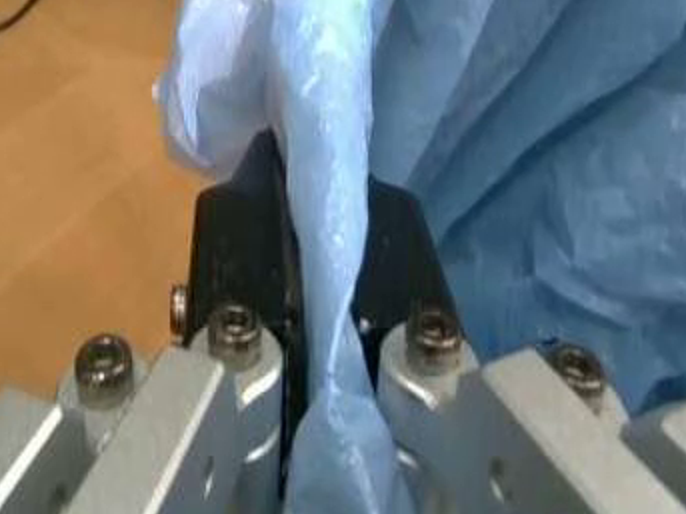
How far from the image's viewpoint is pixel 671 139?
0.17 metres

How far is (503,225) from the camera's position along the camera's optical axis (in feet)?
0.63

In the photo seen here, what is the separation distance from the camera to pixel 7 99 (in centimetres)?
66.1

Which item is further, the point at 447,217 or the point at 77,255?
the point at 77,255

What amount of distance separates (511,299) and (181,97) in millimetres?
109

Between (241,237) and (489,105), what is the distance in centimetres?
9.2

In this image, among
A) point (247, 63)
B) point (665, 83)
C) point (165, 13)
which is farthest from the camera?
point (165, 13)

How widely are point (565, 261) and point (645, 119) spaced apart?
33 millimetres

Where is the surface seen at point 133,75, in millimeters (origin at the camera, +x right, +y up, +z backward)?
(-241, 156, -708)

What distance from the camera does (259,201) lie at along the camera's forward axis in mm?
105

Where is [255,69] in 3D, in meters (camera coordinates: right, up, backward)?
(-0.016, 0.026, -0.118)

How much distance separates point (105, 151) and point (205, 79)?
0.56 metres

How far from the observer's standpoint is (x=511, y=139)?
0.18m

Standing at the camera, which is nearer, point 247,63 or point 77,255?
point 247,63

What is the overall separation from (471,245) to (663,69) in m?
0.06

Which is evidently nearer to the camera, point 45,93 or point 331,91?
point 331,91

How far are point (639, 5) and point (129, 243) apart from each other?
1.635ft

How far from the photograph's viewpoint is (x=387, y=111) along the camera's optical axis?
14.1cm

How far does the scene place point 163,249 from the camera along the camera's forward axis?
1.906ft

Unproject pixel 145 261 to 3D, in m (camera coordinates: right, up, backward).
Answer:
(-0.180, -0.003, -0.571)

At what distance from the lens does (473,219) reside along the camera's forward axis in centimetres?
19.1

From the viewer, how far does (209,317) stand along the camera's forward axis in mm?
89

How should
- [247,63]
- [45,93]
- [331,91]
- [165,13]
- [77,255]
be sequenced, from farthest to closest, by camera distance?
[165,13]
[45,93]
[77,255]
[247,63]
[331,91]
